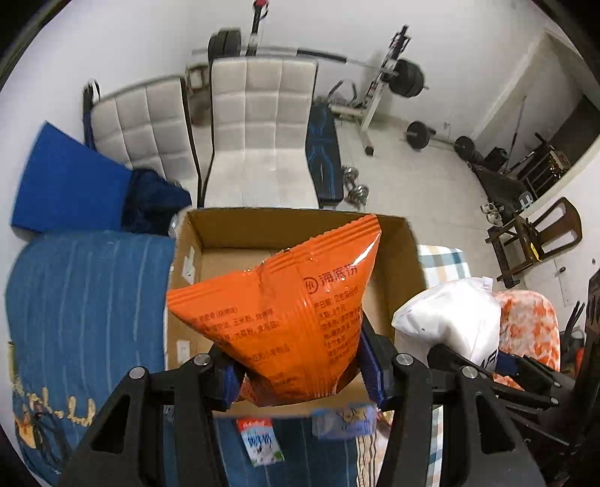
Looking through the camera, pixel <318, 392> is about four inches away.
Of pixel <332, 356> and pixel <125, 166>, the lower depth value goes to pixel <332, 356>.
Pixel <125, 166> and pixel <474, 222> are ninety-seven inches apart.
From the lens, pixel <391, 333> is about fourteen inches away.
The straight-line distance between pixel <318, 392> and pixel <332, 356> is one inch.
